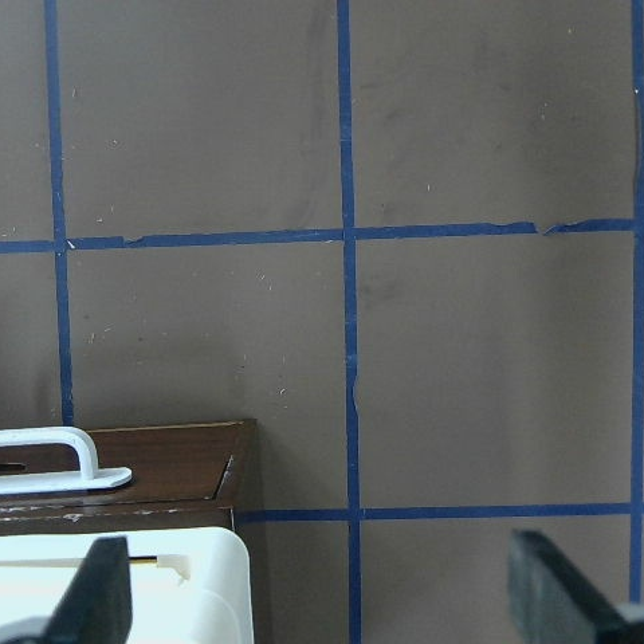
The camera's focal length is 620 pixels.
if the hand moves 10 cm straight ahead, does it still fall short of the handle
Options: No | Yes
Yes
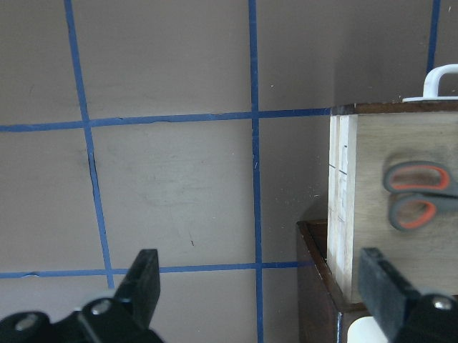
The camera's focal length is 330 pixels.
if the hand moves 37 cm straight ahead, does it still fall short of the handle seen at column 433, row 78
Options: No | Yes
No
